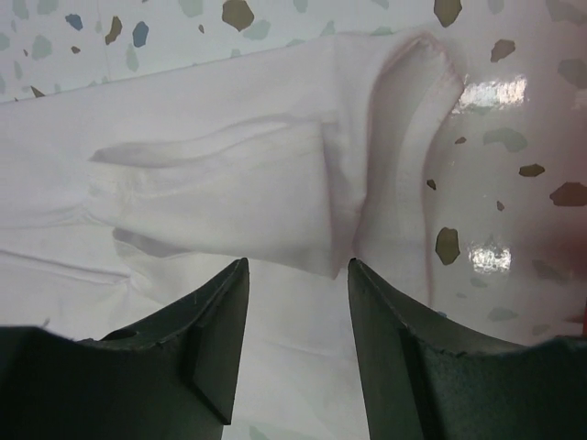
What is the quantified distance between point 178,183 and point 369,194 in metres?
0.108

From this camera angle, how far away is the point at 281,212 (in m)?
0.186

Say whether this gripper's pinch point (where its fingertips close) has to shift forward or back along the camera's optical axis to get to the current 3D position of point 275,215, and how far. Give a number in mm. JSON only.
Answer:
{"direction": "forward", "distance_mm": 38}

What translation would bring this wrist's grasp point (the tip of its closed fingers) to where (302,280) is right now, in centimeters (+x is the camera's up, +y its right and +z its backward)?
(-1.6, 0.2, -7.6)

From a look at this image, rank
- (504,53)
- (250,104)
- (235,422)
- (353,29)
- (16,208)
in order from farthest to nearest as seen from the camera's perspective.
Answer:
(16,208), (235,422), (250,104), (353,29), (504,53)

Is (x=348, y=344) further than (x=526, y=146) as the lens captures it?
Yes

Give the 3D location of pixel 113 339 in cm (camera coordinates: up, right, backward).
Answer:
(-2.3, -3.8, -7.2)

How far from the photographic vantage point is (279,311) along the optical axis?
236mm

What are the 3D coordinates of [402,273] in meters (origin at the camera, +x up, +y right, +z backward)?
(-0.027, 0.057, -0.203)

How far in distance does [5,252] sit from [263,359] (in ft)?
0.867

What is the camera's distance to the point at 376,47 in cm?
18.1

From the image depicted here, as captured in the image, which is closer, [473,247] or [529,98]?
[529,98]

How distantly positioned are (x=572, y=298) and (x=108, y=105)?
303mm

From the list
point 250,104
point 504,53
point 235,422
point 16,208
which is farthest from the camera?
point 16,208

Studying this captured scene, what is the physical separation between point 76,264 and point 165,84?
17.0cm

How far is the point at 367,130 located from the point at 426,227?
61mm

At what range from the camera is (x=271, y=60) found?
0.203m

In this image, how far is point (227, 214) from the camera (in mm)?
196

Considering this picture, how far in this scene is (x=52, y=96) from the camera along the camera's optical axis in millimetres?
265

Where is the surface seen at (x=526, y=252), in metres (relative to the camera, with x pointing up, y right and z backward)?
(-0.013, 0.113, -0.179)

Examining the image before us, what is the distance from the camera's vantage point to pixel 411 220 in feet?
0.641

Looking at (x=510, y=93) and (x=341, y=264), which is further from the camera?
(x=341, y=264)

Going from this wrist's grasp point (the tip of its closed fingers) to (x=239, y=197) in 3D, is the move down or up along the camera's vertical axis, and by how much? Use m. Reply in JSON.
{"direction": "up", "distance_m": 0.033}

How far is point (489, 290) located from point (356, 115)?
0.376 ft

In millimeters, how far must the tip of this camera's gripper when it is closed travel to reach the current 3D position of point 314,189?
48

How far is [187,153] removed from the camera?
23.4cm

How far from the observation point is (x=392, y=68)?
0.181 meters
